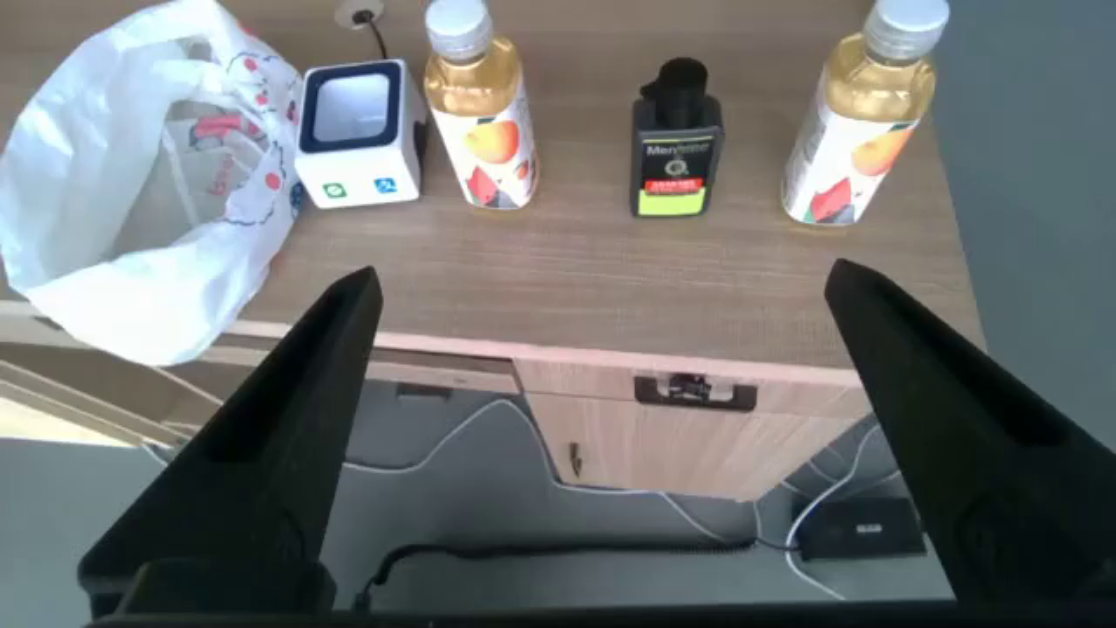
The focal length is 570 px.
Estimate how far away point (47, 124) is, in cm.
49.5
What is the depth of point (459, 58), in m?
0.35
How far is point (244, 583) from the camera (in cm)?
6.3
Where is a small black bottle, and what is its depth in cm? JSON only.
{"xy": [675, 149], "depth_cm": 39.4}
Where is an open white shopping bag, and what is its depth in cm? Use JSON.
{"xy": [140, 210], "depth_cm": 52.9}
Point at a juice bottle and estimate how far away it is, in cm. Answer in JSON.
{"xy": [478, 114], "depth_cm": 38.3}
